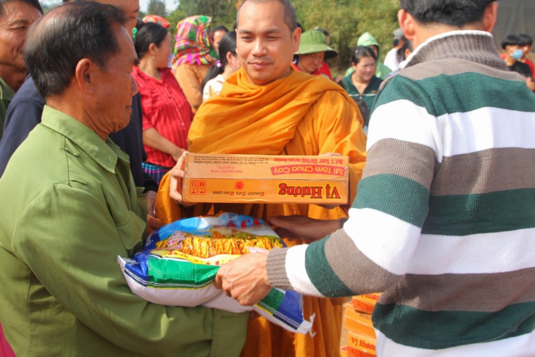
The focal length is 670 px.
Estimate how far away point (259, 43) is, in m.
1.932
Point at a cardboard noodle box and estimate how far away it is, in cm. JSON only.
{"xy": [266, 179], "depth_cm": 157.2}
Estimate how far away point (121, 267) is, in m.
1.384
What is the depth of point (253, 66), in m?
1.958
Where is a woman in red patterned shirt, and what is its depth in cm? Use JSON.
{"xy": [159, 101], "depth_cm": 303.3}
